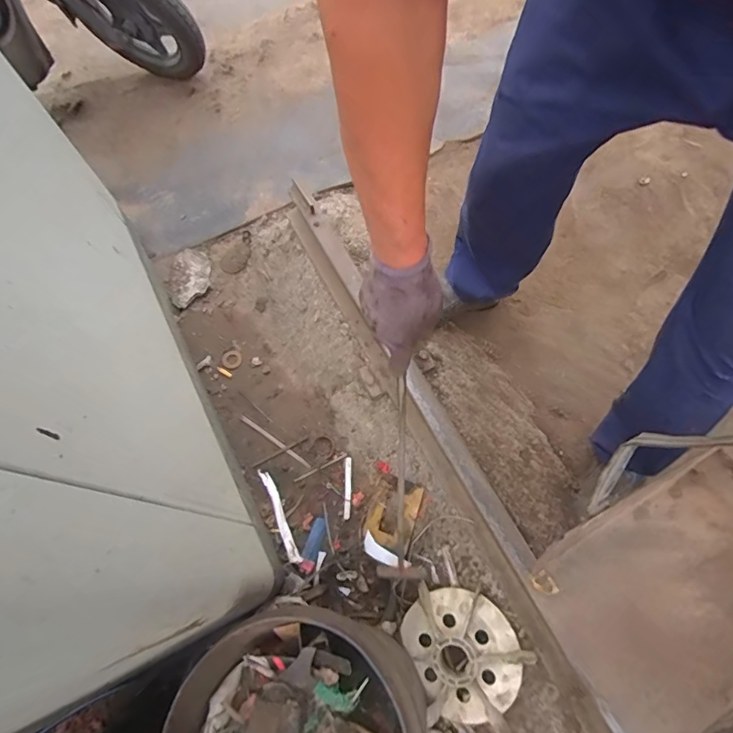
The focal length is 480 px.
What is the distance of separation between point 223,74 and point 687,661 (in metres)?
1.678

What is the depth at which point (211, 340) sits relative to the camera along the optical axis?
3.623ft

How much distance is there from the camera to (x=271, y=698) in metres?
0.594

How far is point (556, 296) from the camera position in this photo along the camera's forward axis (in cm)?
113.6

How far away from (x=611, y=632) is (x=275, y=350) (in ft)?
2.664

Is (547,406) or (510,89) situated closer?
(510,89)

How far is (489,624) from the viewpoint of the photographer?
80.6 cm

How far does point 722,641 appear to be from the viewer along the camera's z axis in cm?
59.7

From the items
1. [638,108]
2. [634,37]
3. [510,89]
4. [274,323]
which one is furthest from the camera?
[274,323]

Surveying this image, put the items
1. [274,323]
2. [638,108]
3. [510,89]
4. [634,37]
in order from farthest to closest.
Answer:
[274,323] > [510,89] > [638,108] > [634,37]

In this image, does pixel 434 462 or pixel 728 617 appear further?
pixel 434 462

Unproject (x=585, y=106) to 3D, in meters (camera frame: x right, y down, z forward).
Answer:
(0.242, -0.288, 0.529)

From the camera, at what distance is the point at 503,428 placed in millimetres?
973

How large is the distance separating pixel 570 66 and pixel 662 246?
837mm

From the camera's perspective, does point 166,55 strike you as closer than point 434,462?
No

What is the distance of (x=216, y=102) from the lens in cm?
137.3

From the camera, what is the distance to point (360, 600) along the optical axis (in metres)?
0.889

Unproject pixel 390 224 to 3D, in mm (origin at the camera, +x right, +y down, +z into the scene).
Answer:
(22, -132, 443)

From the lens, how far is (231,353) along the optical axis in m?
1.096

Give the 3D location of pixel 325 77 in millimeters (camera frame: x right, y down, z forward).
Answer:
(-116, -826, 1366)

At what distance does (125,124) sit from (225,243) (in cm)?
52.3

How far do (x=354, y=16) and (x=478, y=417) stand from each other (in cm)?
76.3

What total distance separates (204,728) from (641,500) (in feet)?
2.116
